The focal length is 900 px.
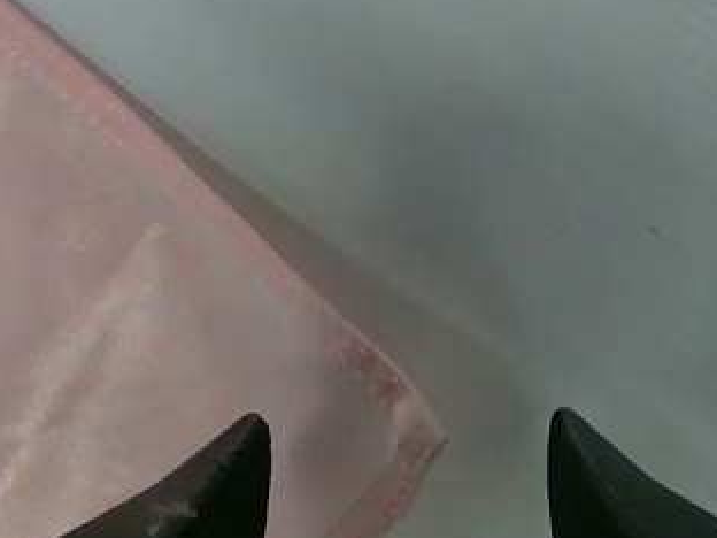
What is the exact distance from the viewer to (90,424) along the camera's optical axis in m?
0.16

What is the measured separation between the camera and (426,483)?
0.15m

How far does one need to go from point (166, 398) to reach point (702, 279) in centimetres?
9.5

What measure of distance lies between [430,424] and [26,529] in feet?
0.25

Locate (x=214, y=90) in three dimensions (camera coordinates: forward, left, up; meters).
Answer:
(0.160, 0.025, 0.031)

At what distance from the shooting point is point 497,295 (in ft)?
0.50

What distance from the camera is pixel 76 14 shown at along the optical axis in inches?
6.43

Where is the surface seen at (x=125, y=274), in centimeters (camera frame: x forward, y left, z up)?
(16.2, 4.1, -0.1)

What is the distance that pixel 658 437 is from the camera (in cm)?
14.9

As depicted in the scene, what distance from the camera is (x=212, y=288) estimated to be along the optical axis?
160mm

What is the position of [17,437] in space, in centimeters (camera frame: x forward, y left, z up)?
(16.5, 6.2, -3.1)

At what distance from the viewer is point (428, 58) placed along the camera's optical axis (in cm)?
15.5

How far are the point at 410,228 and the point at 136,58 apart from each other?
5.7 centimetres

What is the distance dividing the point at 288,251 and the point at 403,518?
1.99 inches

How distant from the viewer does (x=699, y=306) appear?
0.486 feet

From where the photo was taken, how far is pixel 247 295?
0.522 feet

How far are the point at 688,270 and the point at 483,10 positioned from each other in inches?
2.19
